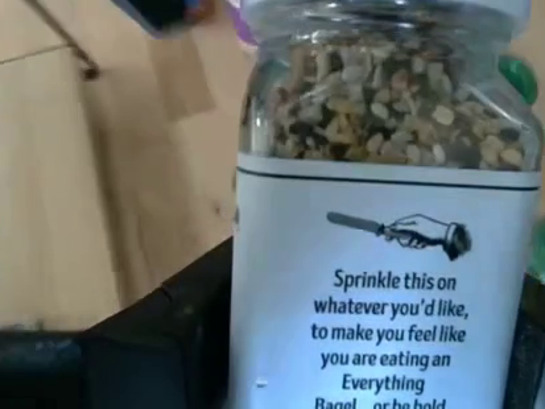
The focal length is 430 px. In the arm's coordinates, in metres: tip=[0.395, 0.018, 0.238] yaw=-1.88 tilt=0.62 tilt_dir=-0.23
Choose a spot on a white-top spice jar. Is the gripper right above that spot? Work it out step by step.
White-top spice jar: at (388, 173)
Going straight down, the gripper lands at: (331, 249)
Gap right in the picture ≈ 0.006 m
Gap up in the picture ≈ 0.004 m
Picture right, in the arm's axes = (cos(yaw), sin(yaw)) = (cos(-1.88), sin(-1.88)) = (-0.304, -0.953)
Picture up, in the arm's axes = (-sin(yaw), cos(yaw)) = (0.953, -0.304)
Move = gap right · picture right + gap up · picture up = 0.006 · (-0.304, -0.953) + 0.004 · (0.953, -0.304) = (0.002, -0.007) m
New position = tip + move = (0.395, 0.018) + (0.002, -0.007) = (0.397, 0.011) m
Length of the move = √(0.002² + (-0.007)²) = 0.007 m
Lined up (within 0.02 m)? 0.007 < 0.02, so yes
